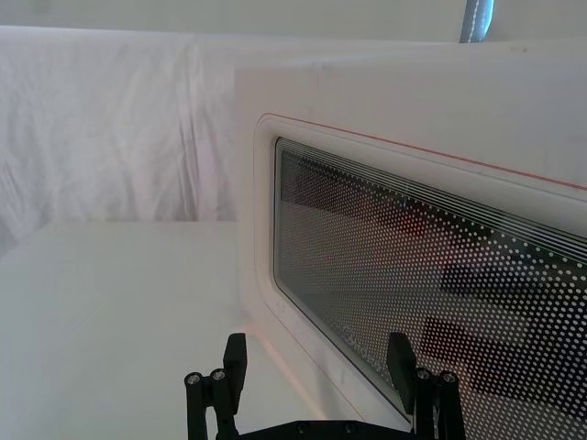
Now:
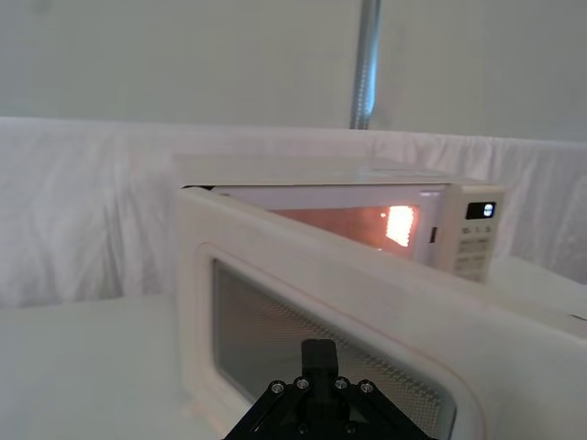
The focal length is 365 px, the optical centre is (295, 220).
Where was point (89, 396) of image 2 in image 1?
[149, 304]
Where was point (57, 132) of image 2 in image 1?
[133, 44]
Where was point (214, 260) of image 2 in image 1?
[276, 139]
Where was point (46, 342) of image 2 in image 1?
[119, 253]
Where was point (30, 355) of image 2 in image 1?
[104, 262]
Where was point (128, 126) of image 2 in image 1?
[203, 36]
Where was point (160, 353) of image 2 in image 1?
[225, 273]
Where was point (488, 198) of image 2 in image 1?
out of view
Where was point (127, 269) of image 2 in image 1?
[201, 195]
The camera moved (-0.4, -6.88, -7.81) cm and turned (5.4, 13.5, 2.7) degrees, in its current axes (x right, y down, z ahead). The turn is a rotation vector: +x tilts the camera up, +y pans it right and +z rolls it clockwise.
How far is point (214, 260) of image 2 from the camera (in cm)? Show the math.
Same point in image 1: (276, 139)
Lens distortion: small
Without the rotation = (276, 139) rotated by (-5.4, -13.5, -2.7) degrees = (185, 175)
Shift in y = 175 - 260 = -85 px
Pixels from centre = 175 - 220 = -45 px
Depth = (focal length × move down - pixels from centre × move ahead) / shift = (365 × (-6.88) - (-45) × (-7.81)) / (-85) = (-2511.2 - 351.45) / (-85) = -2862.65 / (-85) = 33.7 cm
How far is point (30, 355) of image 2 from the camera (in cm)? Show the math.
Same point in image 1: (104, 262)
Lens distortion: small
Without the rotation = (104, 262) rotated by (-5.4, -13.5, -2.7) degrees = (-25, 321)
Shift in x = -25 - 30 = -55 px
Pixels from centre = -25 - 295 = -320 px
Depth = (focal length × move right - pixels from centre × move ahead) / shift = (365 × (-0.4) - (-320) × (-7.81)) / (-55) = (-146 - 2499.2) / (-55) = -2645.2 / (-55) = 48.1 cm
